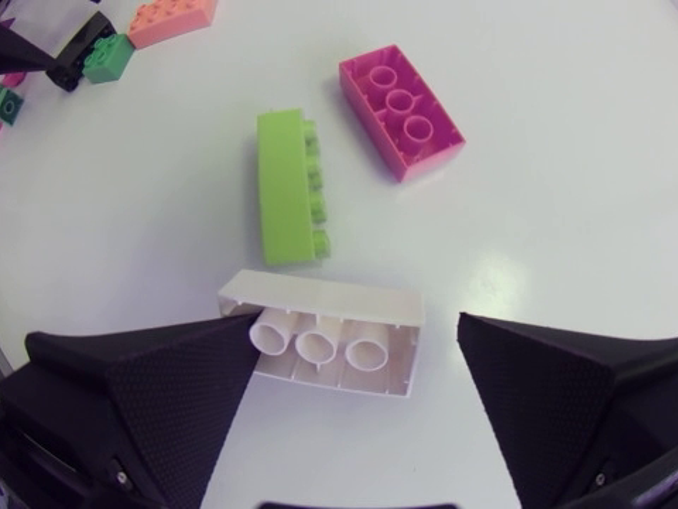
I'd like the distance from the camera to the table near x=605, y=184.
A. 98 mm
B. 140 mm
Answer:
B. 140 mm
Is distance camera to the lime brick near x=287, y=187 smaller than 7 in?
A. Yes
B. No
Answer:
A. Yes
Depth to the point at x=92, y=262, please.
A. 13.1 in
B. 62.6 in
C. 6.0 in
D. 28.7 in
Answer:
C. 6.0 in
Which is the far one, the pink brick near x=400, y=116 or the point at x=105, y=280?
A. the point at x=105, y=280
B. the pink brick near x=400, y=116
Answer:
A. the point at x=105, y=280
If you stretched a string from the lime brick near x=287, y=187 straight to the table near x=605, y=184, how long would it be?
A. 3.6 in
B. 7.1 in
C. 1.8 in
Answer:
B. 7.1 in
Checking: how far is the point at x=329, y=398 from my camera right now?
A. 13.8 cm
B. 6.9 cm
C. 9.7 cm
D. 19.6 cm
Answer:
A. 13.8 cm
